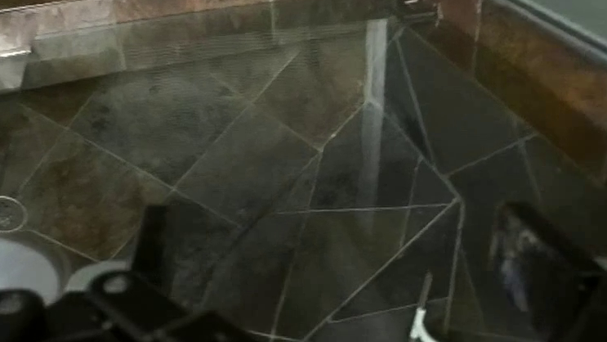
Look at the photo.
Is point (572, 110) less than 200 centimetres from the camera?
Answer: yes
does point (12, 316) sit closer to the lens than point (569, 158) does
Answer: yes
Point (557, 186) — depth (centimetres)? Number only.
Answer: 77.9
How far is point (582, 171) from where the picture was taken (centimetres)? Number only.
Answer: 80.3
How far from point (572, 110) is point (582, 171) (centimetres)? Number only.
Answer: 7.9
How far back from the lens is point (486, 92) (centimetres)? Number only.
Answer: 98.9
